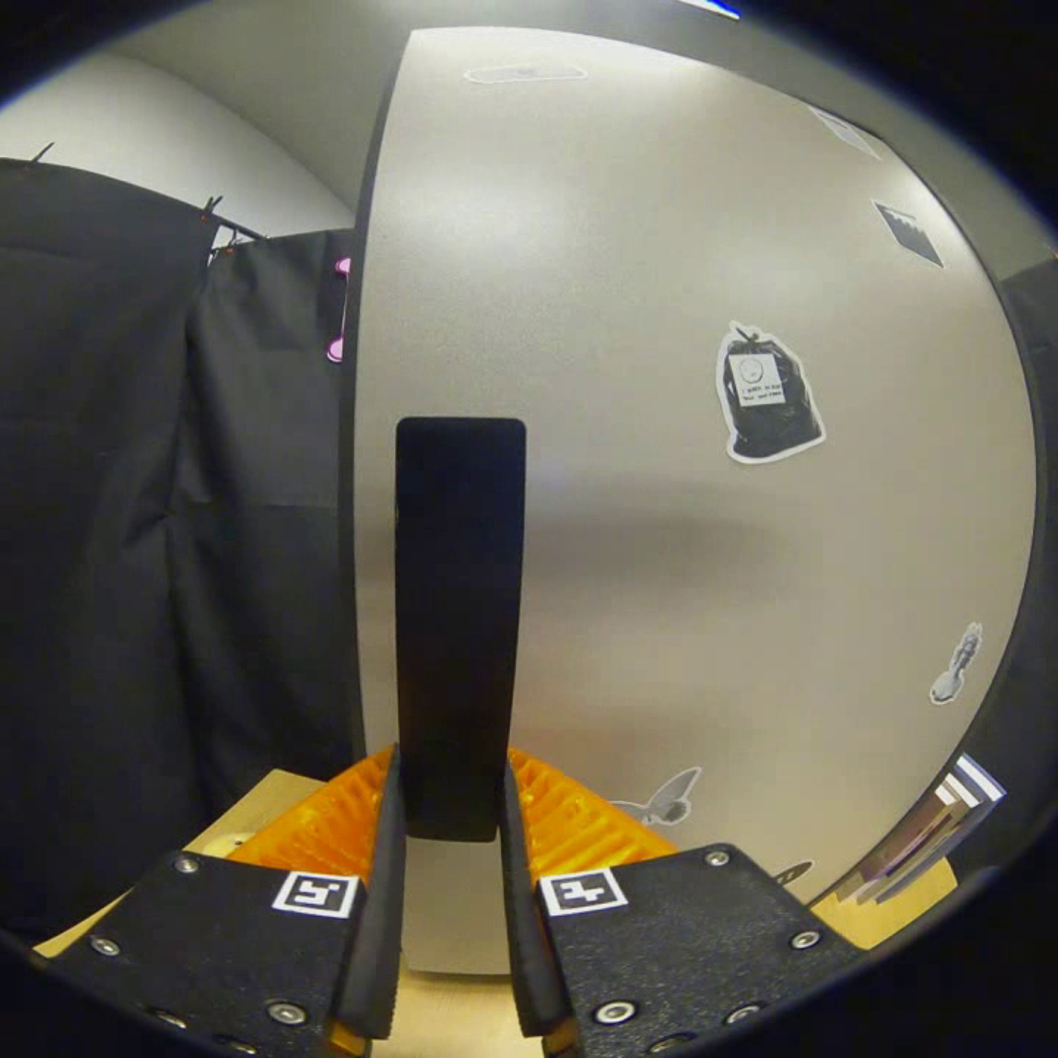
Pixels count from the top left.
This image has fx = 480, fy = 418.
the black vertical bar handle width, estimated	0.03 m
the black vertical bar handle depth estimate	0.10 m
